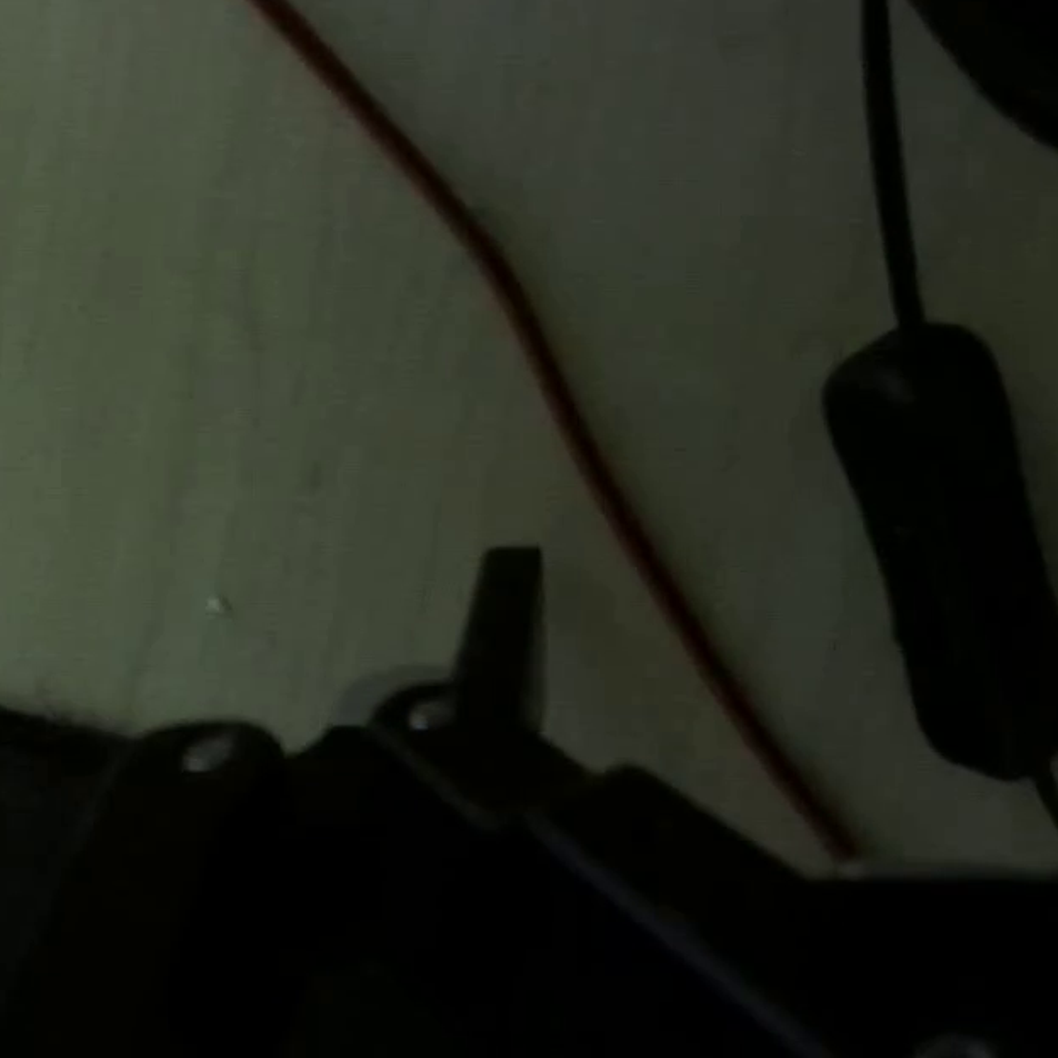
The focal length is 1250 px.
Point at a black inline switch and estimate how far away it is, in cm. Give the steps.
Location: (956, 549)
Opposite edges: (893, 332), (1029, 775)
Size in pixels = √((1029 - 893)² + (775 - 332)²) = 463 px
Real size ≈ 6.1 cm
Distance = focal length × real size / size in pixels = 1250 × 6.1 / 463 = 16.5 cm
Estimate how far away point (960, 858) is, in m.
0.180
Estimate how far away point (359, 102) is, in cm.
14.9
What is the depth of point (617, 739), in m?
0.169
